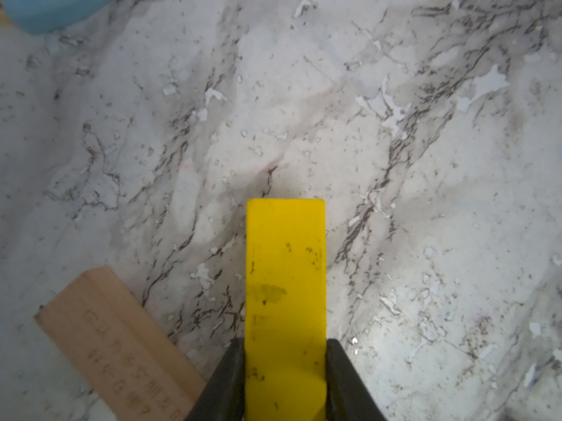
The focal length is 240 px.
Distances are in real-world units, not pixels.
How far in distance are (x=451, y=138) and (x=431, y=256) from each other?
0.06 m

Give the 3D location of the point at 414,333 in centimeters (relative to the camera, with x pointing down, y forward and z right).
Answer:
(5.6, 11.5, 6.5)

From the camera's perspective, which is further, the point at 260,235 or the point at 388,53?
the point at 388,53

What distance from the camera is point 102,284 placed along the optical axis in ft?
0.30

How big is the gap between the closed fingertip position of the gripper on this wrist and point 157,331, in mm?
54

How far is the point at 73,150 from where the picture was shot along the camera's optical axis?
0.10 m

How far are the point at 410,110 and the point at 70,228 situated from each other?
0.17m

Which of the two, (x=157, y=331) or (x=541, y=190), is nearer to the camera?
(x=157, y=331)

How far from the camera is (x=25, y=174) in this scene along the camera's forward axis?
4.05 inches

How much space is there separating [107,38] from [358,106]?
0.12m

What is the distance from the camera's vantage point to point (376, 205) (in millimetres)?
116

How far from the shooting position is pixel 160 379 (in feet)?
0.30

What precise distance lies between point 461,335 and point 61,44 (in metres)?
0.23

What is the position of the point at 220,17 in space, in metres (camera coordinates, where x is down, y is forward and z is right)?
(-0.086, 0.114, -0.029)

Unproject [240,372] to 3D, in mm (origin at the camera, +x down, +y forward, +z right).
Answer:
(51, 78, -14)

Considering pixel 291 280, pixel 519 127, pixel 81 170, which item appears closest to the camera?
pixel 291 280

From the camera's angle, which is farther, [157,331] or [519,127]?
[519,127]

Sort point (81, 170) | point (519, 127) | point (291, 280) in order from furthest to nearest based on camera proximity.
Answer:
point (519, 127) > point (81, 170) > point (291, 280)

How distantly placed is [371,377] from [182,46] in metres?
0.17

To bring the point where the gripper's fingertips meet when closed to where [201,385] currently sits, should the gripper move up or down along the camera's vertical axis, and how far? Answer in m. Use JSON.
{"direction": "down", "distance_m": 0.018}

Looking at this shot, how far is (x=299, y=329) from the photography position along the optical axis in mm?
80

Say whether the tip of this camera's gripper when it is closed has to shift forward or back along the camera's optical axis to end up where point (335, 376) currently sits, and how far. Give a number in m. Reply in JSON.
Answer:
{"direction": "back", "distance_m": 0.025}

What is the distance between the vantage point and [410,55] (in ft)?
0.40

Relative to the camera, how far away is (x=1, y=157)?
102 millimetres

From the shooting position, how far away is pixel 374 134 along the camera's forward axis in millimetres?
118

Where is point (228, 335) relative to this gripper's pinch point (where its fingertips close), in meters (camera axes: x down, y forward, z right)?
(0.001, 0.013, -0.024)

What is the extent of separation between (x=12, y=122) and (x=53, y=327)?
84 mm
